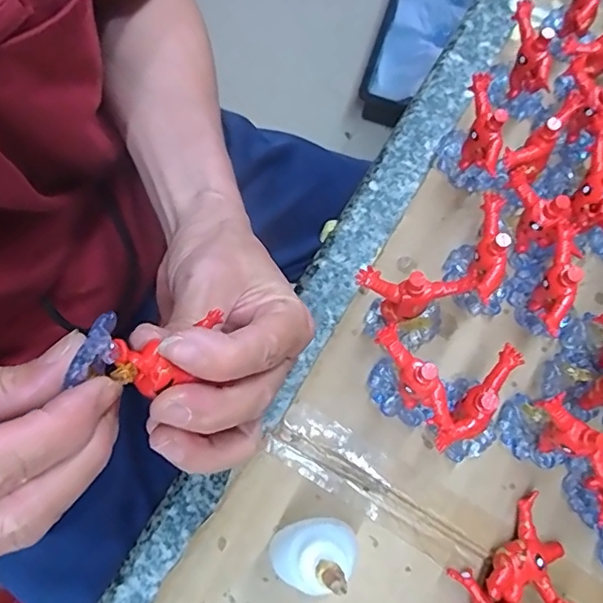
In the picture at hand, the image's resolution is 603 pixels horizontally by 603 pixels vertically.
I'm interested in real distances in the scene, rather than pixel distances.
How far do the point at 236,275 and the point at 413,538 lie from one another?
0.142 m

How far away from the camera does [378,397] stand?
0.848ft

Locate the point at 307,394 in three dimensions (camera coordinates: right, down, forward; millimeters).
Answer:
(3, 45, 260)

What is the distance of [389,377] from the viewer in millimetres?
259

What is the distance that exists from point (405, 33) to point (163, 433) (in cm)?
118.8

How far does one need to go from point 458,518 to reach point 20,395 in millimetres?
190

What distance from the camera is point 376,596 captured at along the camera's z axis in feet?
0.772

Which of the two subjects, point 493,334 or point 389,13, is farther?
point 389,13

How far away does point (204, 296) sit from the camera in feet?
0.690

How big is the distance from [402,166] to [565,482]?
7.28 inches

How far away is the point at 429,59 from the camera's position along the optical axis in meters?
1.146

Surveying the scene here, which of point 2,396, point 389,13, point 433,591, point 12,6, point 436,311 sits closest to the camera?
point 2,396

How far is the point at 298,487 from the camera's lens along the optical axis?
0.245 metres

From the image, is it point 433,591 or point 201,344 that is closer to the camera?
point 201,344

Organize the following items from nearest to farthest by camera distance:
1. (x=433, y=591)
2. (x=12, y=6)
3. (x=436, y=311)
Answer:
(x=12, y=6) < (x=433, y=591) < (x=436, y=311)

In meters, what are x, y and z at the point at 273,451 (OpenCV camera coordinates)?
(-0.013, 0.070, 0.251)

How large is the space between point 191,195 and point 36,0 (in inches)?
3.94

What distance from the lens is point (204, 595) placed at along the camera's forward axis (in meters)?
0.231

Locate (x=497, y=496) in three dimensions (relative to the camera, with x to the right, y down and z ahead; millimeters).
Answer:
(91, 91, 250)

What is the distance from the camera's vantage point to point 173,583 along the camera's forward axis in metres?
0.231

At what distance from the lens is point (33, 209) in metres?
0.260

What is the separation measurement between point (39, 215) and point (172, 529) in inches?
6.47

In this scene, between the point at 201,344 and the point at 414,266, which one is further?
the point at 414,266
